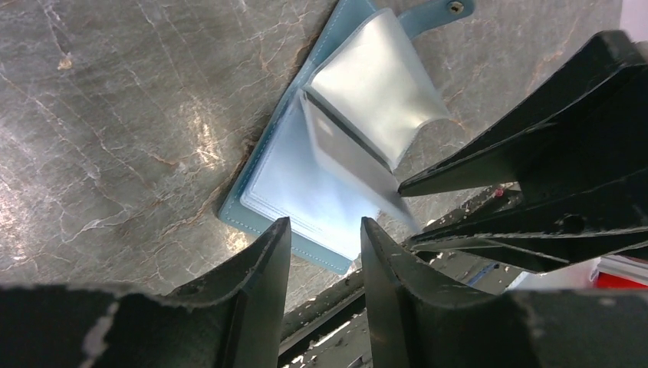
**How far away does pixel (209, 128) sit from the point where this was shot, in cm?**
About 16 cm from the camera.

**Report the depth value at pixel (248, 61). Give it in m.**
About 0.17 m from the camera.

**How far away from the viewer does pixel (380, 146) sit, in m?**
I'd estimate 0.22 m.

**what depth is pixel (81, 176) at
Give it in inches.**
Its depth is about 5 in.

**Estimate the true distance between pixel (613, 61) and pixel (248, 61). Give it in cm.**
About 16 cm, straight-line.

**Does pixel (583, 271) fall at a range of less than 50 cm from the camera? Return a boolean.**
false

